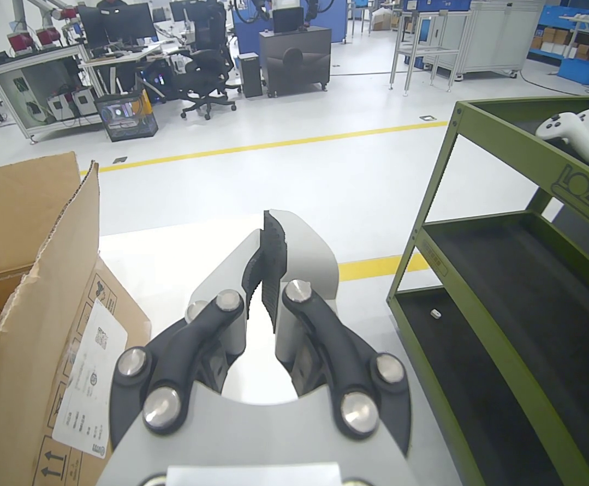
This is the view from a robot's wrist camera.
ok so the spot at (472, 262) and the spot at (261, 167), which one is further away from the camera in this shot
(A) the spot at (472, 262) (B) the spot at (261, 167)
(B) the spot at (261, 167)
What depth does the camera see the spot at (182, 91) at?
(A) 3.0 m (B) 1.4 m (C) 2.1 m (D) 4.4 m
(A) 3.0 m
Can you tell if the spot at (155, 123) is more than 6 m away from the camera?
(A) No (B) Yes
(A) No
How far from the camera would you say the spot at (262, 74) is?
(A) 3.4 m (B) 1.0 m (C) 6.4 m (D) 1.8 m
(A) 3.4 m
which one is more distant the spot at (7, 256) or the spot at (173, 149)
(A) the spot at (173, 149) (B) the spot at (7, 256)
(A) the spot at (173, 149)
